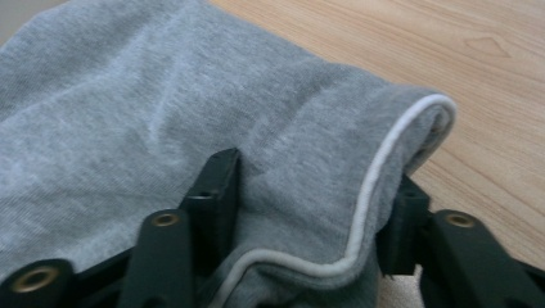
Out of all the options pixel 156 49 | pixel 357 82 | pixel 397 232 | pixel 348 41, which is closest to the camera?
pixel 397 232

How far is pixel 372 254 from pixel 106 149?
9.4cm

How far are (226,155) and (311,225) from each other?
35mm

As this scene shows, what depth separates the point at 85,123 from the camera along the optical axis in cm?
10.3

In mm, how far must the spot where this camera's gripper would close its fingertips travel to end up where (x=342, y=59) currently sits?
72

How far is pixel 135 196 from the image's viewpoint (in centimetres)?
9.5

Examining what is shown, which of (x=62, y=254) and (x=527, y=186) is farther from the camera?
(x=527, y=186)

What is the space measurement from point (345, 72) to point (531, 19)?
0.125 meters

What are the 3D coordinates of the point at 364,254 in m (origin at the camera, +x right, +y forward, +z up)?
(0.024, 0.073, -0.027)

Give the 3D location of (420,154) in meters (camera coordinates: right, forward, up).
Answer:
(0.050, 0.093, 0.000)

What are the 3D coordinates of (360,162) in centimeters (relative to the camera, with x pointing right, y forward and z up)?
(2.5, 7.9, -0.2)

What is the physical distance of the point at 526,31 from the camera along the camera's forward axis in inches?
5.57

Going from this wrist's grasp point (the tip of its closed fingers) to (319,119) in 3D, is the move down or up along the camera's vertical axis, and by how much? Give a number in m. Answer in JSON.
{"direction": "up", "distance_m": 0.018}

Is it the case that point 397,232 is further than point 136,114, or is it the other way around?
point 136,114

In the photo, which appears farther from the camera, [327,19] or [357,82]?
[327,19]

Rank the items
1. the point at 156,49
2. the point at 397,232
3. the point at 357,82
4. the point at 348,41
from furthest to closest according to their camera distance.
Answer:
the point at 348,41 → the point at 156,49 → the point at 357,82 → the point at 397,232

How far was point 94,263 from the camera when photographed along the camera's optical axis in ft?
0.270

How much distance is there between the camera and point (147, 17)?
0.410 feet

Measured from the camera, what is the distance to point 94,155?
0.318 ft

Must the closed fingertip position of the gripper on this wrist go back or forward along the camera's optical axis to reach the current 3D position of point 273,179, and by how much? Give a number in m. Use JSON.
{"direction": "back", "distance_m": 0.023}

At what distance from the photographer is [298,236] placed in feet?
0.267

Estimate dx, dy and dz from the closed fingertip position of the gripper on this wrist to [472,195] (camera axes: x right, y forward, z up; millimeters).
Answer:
(74, 2, -11)

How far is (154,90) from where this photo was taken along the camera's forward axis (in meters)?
0.111

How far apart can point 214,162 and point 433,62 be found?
0.403 feet

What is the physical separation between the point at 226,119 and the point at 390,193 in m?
0.057

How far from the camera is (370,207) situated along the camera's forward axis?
0.244 feet
